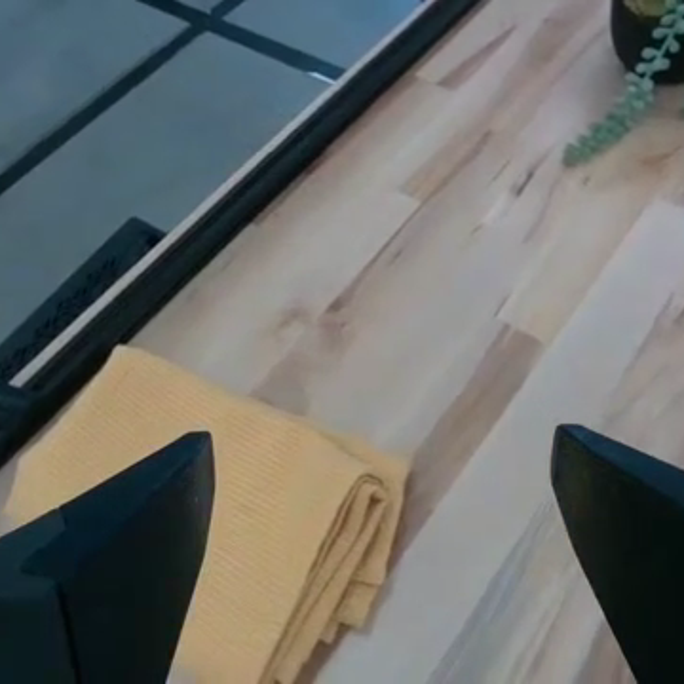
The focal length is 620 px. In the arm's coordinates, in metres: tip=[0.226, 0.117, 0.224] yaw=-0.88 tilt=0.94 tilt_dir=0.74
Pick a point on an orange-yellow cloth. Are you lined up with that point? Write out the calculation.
Orange-yellow cloth: at (306, 510)
Spot straight below the gripper: (382, 652)
Offset right in the image ≈ -0.032 m
Offset up in the image ≈ 0.057 m
Image right, in the arm's axes = (cos(yaw), sin(yaw)) = (cos(-0.88), sin(-0.88)) = (0.637, -0.771)
Image up, in the arm's axes = (-sin(yaw), cos(yaw)) = (0.771, 0.637)
Move = offset right × image right + offset up × image up = -0.032 × (0.637, -0.771) + 0.057 × (0.771, 0.637) = (0.024, 0.061) m
Goal = tip + move = (0.226, 0.117) + (0.024, 0.061) = (0.250, 0.178) m
Distance to move = √(0.024² + 0.061²) = 0.066 m
Lined up (within 0.02 m)? 0.066 ≥ 0.02, so no
